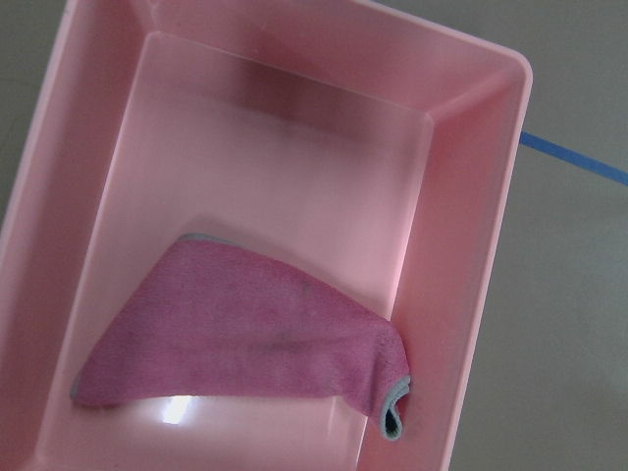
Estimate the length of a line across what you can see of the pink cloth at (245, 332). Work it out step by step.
Real size ≈ 19.2 cm
Endpoints: (115, 318), (403, 350)
Size in the image = √((403 − 115)² + (350 − 318)²) = 290 px
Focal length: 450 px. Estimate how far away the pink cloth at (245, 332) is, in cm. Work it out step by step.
Depth = focal length × real size ÷ size in the image = 450 × 19.2 ÷ 290 = 29.8 cm
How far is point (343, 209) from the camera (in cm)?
34.0
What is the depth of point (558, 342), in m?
0.376
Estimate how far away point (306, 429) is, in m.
0.333
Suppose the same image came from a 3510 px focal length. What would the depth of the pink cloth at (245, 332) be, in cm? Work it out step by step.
Depth = focal length × real size ÷ size in the image = 3510 × 19.2 ÷ 290 = 232.4 cm
